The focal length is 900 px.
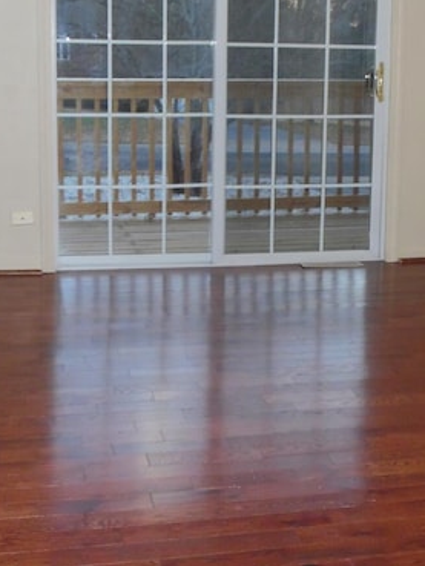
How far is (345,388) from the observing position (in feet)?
11.2

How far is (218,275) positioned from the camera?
4.98m

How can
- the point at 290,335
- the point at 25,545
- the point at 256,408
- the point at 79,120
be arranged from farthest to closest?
the point at 79,120
the point at 290,335
the point at 256,408
the point at 25,545

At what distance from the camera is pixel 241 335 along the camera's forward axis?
3982mm

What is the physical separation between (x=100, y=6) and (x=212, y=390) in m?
2.40

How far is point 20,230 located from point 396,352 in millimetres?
2186

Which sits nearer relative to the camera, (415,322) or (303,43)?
(415,322)

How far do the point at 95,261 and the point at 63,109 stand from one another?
2.81 ft

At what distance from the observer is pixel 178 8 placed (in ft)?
15.8

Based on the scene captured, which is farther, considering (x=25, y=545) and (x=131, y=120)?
(x=131, y=120)

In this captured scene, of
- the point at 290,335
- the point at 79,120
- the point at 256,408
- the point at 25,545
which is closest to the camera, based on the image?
the point at 25,545

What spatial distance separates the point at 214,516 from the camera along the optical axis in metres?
2.52

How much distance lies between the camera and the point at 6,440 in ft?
9.72

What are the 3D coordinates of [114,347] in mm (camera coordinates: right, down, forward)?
(-401, 257, 3809)

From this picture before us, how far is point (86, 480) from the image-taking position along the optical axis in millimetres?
2708

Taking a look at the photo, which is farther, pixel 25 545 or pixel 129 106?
pixel 129 106

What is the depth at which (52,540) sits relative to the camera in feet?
7.90

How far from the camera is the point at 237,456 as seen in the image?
2.85 m

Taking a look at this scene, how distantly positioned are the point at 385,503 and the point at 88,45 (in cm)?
312

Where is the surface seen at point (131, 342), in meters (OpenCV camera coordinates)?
(-0.34, 0.24, 3.87)

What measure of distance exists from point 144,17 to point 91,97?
1.72 feet

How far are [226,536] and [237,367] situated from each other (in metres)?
1.22

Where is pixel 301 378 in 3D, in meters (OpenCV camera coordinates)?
(0.34, 0.35, 3.50)
